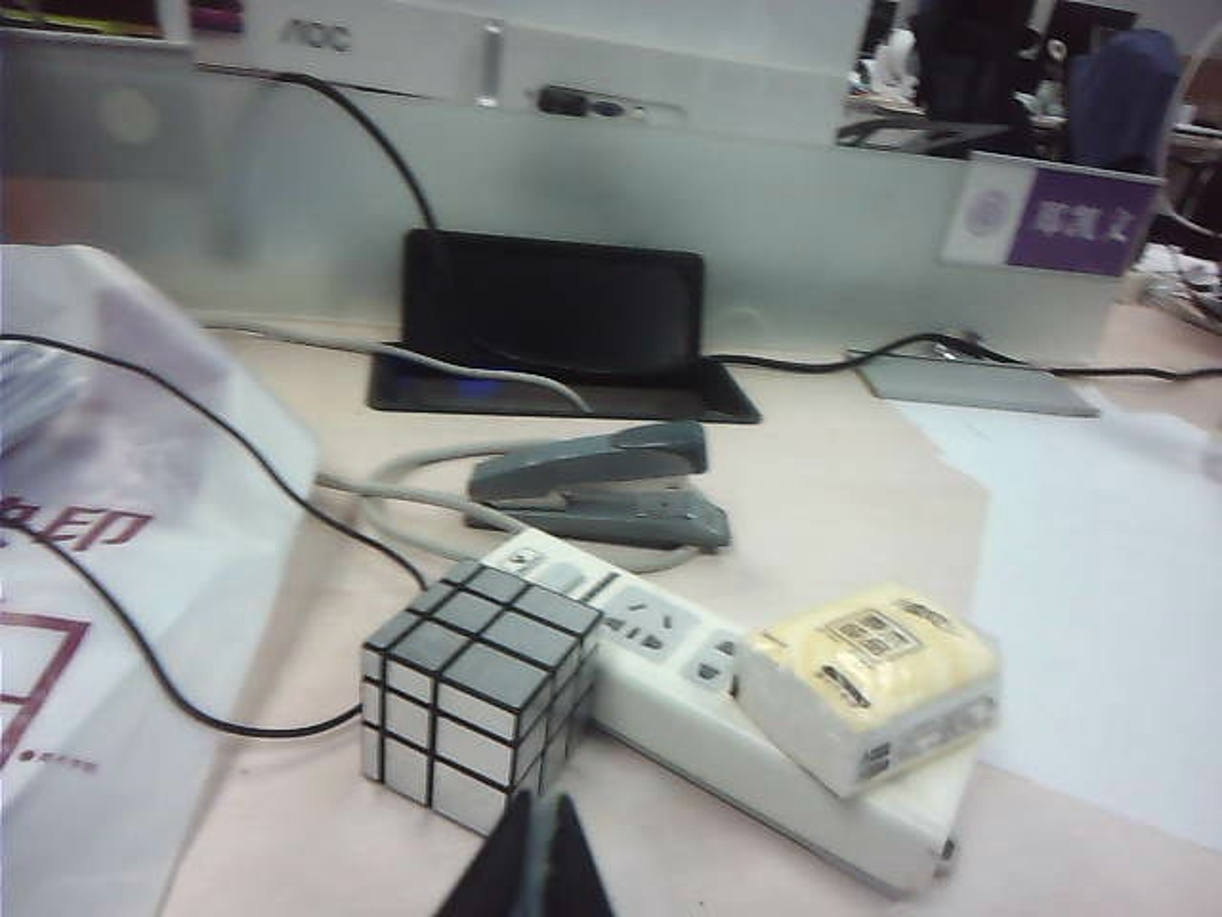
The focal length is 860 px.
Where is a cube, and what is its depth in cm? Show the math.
Location: (478, 677)
Endpoints: (423, 802), (518, 577)
Size in pixels = √((518 - 423)² + (802 - 577)²) = 244 px
True size ≈ 7.8 cm
Distance from the camera = focal length · true size / size in pixels = 860 · 7.8 / 244 = 27.5 cm
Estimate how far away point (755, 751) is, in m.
0.283
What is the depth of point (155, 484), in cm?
37.2
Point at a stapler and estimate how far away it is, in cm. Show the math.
Location: (613, 486)
Endpoints: (468, 484), (684, 484)
Size in pixels = 684 - 468 = 216 px
True size ≈ 10.7 cm
Distance from the camera = focal length · true size / size in pixels = 860 · 10.7 / 216 = 42.6 cm
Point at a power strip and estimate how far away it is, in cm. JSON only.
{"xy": [663, 698], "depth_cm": 29.9}
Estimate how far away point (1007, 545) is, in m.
0.488
